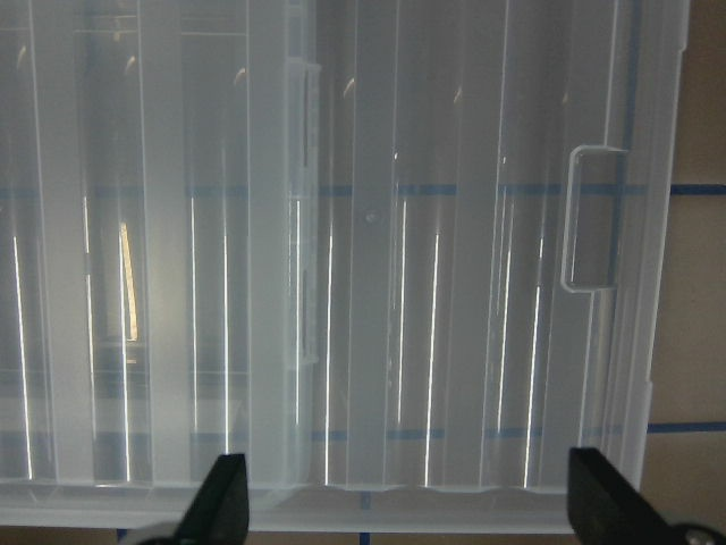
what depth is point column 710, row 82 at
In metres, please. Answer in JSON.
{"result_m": 0.491}
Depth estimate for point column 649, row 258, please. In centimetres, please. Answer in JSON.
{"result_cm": 32.3}
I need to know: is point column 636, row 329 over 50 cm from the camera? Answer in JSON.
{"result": false}
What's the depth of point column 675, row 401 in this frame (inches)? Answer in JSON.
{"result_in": 21.1}
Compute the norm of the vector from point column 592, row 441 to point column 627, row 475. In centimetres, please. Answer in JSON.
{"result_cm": 5.0}
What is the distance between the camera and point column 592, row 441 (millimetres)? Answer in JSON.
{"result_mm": 389}
